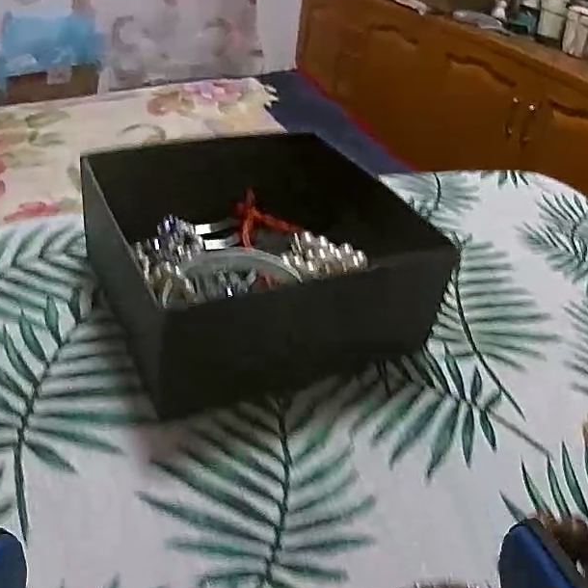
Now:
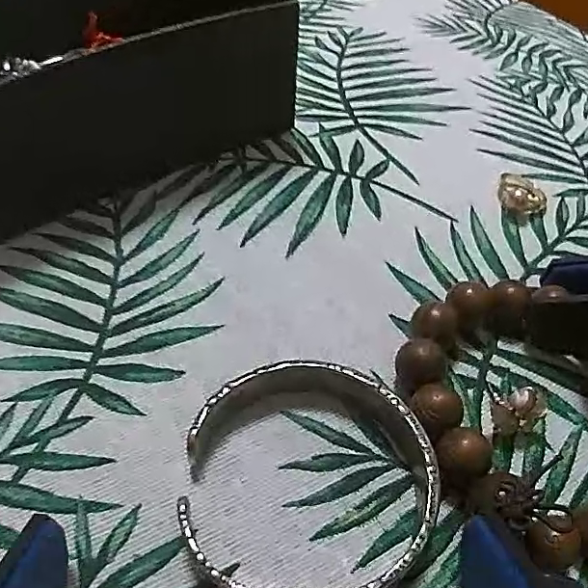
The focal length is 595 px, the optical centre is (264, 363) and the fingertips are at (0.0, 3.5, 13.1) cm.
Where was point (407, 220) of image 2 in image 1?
[515, 453]
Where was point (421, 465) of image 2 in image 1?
out of view
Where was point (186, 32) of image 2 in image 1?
[370, 274]
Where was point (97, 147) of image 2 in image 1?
[279, 356]
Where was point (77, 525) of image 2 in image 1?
out of view
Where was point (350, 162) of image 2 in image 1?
[471, 390]
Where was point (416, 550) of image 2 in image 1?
out of view
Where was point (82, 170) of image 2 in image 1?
[259, 372]
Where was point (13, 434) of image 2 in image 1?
out of view
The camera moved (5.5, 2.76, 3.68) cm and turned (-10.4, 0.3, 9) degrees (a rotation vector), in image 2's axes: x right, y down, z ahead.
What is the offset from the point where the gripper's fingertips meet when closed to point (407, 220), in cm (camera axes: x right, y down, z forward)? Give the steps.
In image 1: (515, 453)
Lens distortion: too large to triangulate
Depth by eye: about 19.2 cm
Right of the camera: about 4.8 cm
Down from the camera: about -4.8 cm
Offset = (right, down, depth) - fingertips = (4.8, -4.8, 19.2) - (0.0, 3.5, 13.1) = (4.8, -8.3, 6.1) cm
Would closing now pinch that exact spot? no
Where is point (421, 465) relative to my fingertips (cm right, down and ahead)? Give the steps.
In image 1: out of view, so can't triangulate
Depth by eye: about 13.0 cm
Right of the camera = (x - centre x) * depth / focal length = (421 - 264) * 13.0 / 595 = 3.4 cm
Down from the camera = (y - centre y) * depth / focal length = (465 - 363) * 13.0 / 595 = 2.2 cm
Offset = (right, down, depth) - fingertips = (3.4, 2.2, 13.0) - (0.0, 3.5, 13.1) = (3.4, -1.3, -0.1) cm
Would closing now pinch that exact spot? maybe
